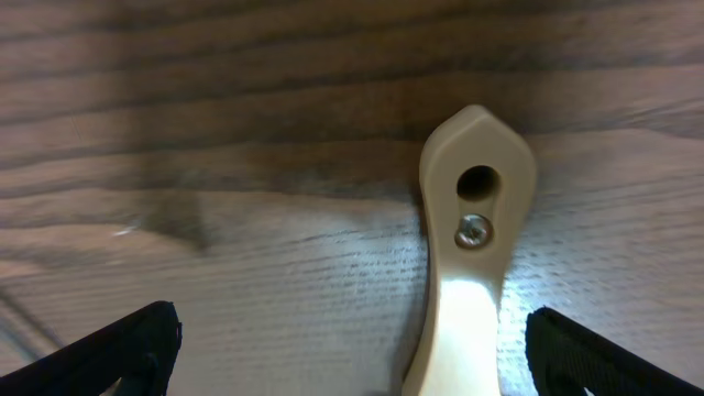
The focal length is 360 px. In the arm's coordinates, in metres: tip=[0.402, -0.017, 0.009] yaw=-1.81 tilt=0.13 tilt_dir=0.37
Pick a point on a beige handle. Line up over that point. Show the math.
Beige handle: at (477, 164)
Where the gripper would land: (356, 284)
Gap right in the picture ≈ 0.028 m
Gap up in the picture ≈ 0.045 m
Picture right, in the arm's axes = (cos(yaw), sin(yaw)) = (cos(-1.81), sin(-1.81)) = (-0.237, -0.972)
Picture up, in the arm's axes = (-sin(yaw), cos(yaw)) = (0.972, -0.237)
Move = gap right * picture right + gap up * picture up = 0.028 * (-0.237, -0.972) + 0.045 * (0.972, -0.237) = (0.037, -0.038) m
Target = tip + move = (0.402, -0.017) + (0.037, -0.038) = (0.439, -0.055) m
Distance to move = sqrt(0.037^2 + (-0.038)^2) = 0.053 m
Lined up before the move (within 0.02 m)? 0.053 >= 0.02, so no
